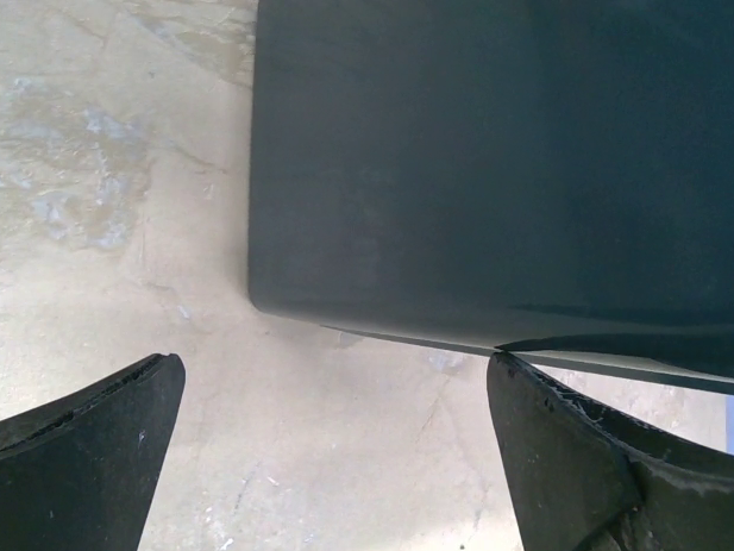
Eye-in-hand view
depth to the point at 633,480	2.8 inches
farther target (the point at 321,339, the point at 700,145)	The point at 321,339
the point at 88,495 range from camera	3.8 inches
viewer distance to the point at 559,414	3.8 inches
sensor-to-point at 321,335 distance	13.5 inches
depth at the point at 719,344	3.9 inches
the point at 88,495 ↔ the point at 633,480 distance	3.7 inches
